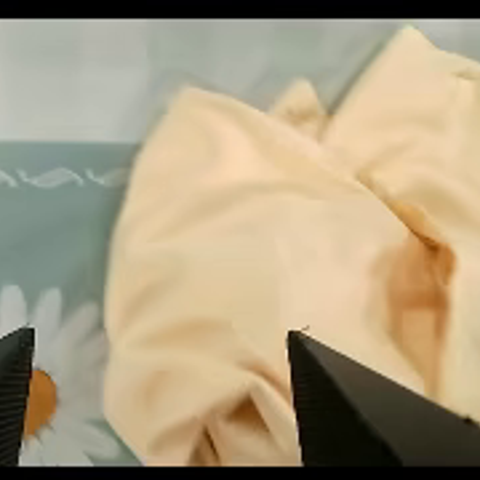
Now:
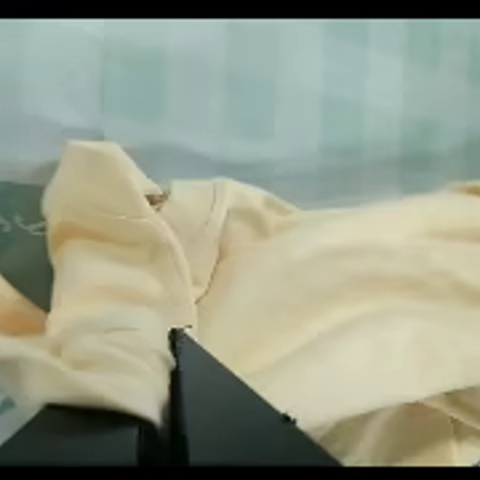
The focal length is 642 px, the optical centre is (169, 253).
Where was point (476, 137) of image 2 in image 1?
out of view
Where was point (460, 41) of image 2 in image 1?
out of view
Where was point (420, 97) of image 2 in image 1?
out of view
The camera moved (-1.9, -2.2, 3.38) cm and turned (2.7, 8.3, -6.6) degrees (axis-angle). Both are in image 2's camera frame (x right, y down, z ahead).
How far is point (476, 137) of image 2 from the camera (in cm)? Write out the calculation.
In image 1: out of view, so can't triangulate
Depth ≈ 48.1 cm
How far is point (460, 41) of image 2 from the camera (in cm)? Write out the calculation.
In image 1: out of view, so can't triangulate
Depth ≈ 47.0 cm
